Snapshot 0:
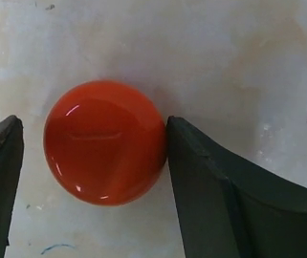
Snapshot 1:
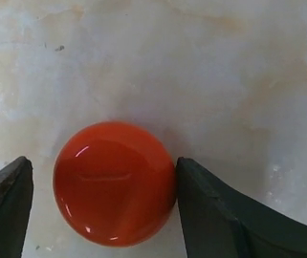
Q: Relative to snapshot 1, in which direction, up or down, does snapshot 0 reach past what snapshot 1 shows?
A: down
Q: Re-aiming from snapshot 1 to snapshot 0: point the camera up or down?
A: down
